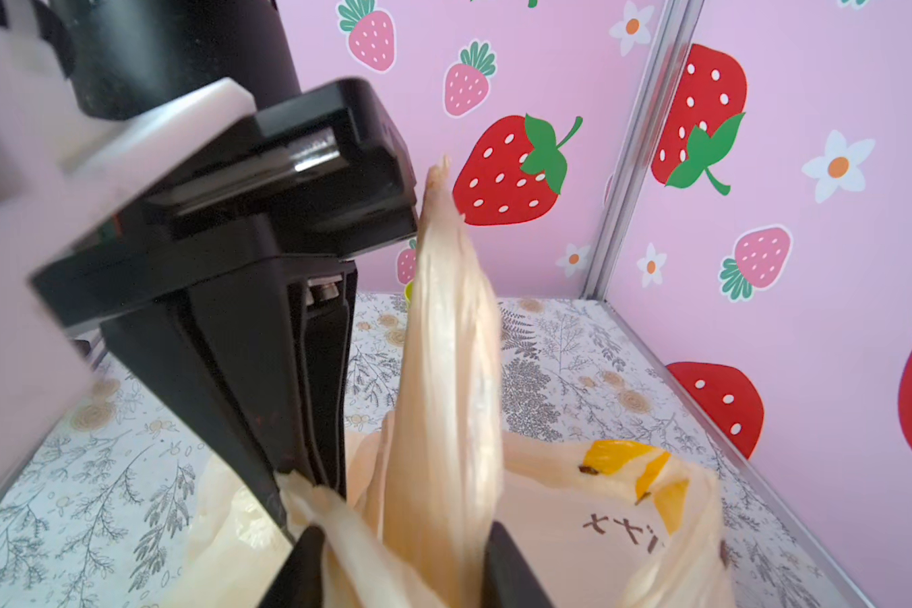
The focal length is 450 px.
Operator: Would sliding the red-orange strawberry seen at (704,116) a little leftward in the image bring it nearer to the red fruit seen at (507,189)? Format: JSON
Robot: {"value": "yes"}
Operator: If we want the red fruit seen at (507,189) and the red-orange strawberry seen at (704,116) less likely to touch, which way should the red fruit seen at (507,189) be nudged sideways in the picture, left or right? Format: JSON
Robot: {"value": "left"}
